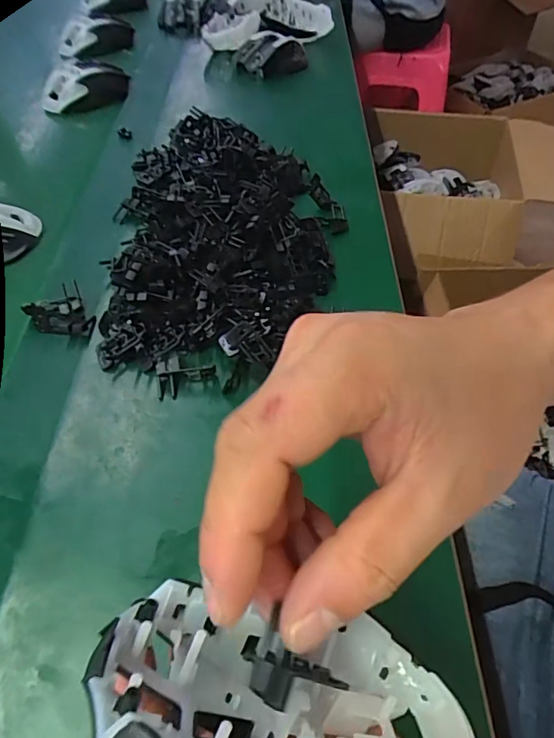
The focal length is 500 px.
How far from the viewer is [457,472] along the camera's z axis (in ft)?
0.52

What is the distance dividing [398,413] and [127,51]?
747 millimetres

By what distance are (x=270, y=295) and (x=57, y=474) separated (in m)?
0.20

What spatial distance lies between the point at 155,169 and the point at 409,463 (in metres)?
0.44

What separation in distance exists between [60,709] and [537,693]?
0.929ft

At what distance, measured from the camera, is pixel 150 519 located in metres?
0.30

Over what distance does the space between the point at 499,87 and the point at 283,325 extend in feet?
5.84

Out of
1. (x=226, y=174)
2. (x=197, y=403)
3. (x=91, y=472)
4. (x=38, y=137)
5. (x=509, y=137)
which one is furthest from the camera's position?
(x=509, y=137)

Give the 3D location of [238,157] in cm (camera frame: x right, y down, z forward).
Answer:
(-3.7, -20.5, 48.4)

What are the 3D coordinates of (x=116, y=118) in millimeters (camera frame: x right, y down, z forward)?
(-196, -305, 607)

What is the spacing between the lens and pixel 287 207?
446mm

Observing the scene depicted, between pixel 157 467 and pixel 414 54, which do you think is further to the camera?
pixel 414 54

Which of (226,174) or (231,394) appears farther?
(226,174)

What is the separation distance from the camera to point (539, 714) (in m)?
0.31

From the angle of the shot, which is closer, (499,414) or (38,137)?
(499,414)

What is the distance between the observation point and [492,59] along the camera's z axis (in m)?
1.81

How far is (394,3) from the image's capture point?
117.6cm

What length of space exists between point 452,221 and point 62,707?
3.363ft

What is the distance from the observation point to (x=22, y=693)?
0.783 feet

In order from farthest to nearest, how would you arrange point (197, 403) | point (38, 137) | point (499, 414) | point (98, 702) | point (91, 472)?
point (38, 137) > point (197, 403) > point (91, 472) > point (499, 414) > point (98, 702)

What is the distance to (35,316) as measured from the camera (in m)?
0.37

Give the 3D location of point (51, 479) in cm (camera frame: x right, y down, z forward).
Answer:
(-13.9, 6.8, 30.7)

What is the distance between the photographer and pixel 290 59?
0.67 m
